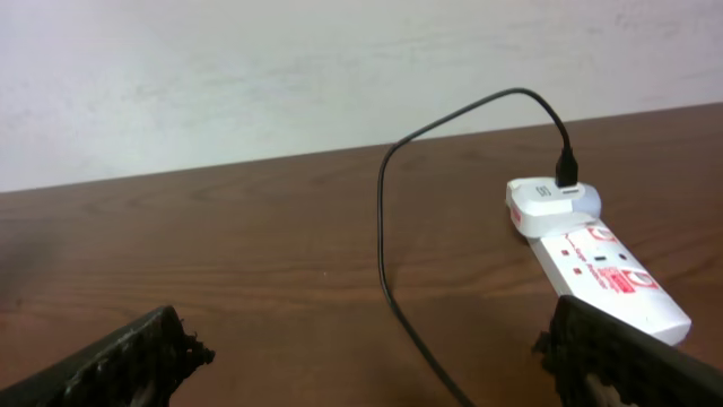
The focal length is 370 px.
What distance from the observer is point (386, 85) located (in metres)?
0.58

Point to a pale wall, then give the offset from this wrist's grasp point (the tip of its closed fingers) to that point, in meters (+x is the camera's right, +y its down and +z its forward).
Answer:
(282, 78), offset (-0.119, -0.230, 0.485)

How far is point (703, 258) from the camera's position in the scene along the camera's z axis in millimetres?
315

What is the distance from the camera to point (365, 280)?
1.165 ft

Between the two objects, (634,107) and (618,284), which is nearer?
(618,284)

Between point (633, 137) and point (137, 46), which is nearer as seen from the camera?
point (633, 137)

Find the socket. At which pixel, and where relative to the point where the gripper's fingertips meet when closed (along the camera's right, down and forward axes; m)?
(606, 269), offset (0.195, 0.019, 0.191)

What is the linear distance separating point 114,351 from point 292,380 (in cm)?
23.2

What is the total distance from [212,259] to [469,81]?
0.45m

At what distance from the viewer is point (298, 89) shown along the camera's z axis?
58.8 centimetres

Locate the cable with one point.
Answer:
[382,266]

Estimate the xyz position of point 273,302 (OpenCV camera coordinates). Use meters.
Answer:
(-0.081, 0.096, 0.351)

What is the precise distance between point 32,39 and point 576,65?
0.84 metres

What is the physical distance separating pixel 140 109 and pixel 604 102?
76.1cm

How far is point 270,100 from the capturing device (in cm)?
60.0

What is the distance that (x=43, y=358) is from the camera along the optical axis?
1.100ft

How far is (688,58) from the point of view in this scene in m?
0.53

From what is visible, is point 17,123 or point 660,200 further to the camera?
point 17,123

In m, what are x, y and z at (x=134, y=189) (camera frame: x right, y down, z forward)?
(-0.392, -0.022, 0.639)

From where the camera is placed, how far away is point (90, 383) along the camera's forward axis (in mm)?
63
